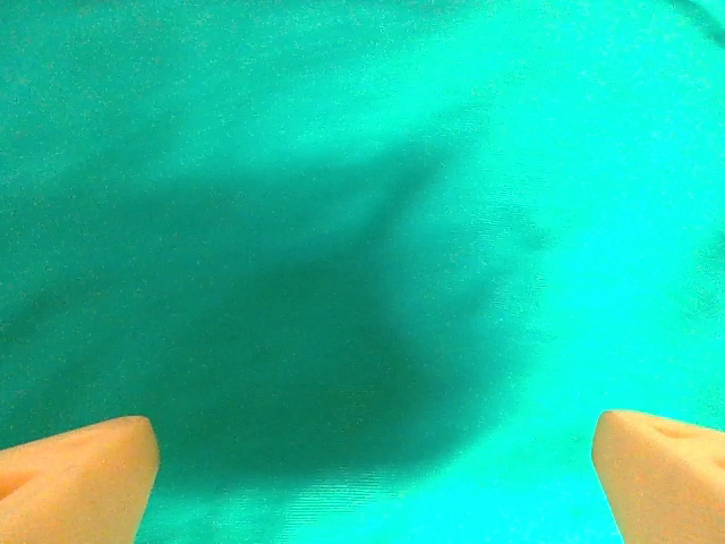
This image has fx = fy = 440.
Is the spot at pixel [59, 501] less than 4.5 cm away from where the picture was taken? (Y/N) N
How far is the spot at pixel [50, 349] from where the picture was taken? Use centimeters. 11.4 cm from the camera.
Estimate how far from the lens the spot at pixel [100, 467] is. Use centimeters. The camera is 7.7 cm from the spot at pixel [100, 467].
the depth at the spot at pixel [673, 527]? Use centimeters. It's about 7.2 cm away.
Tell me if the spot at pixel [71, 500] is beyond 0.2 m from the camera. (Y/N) N
